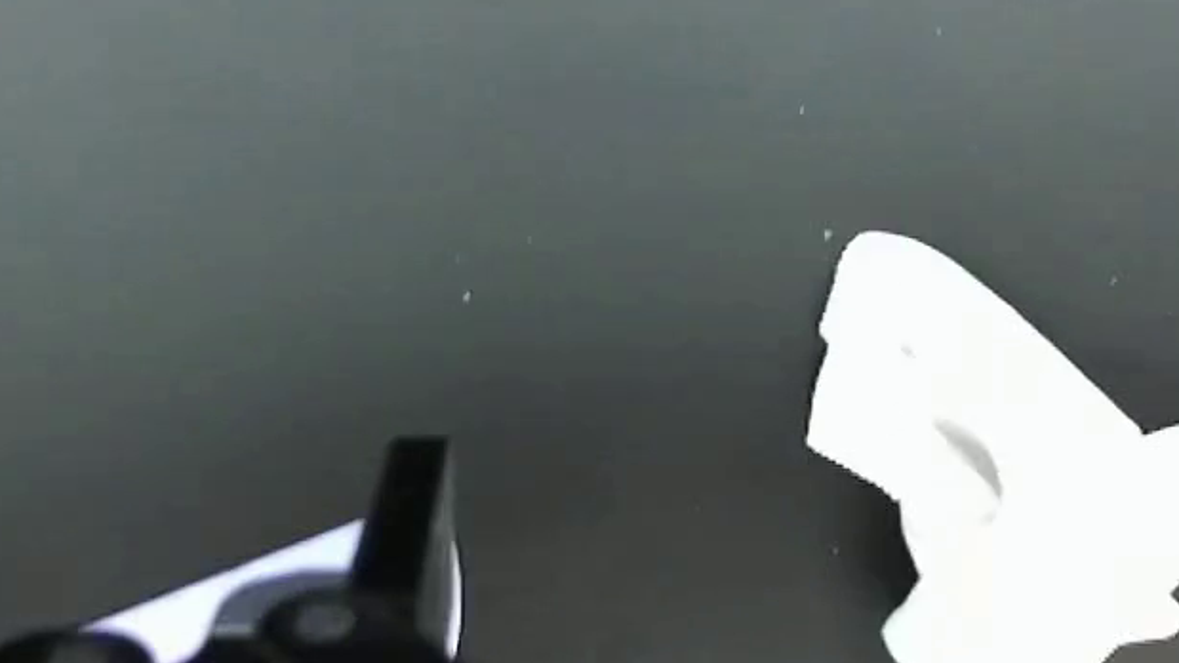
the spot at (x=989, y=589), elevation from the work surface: 4.2 centimetres
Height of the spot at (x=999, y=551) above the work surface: 4.2 centimetres
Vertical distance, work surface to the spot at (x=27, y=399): 0.0 centimetres
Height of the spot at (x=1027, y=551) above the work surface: 4.3 centimetres
